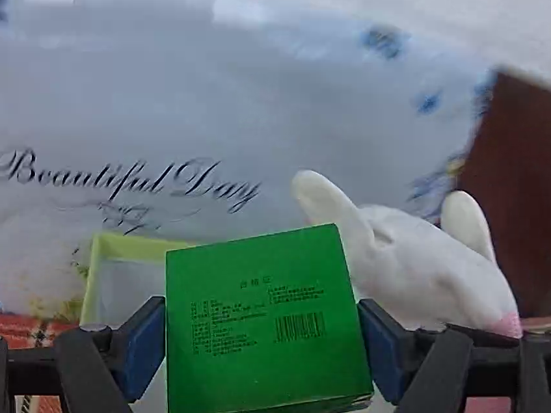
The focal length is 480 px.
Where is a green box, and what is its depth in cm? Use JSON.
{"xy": [263, 320], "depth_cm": 13.4}
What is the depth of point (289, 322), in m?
0.132
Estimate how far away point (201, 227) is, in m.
0.325
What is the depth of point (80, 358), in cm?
8.7
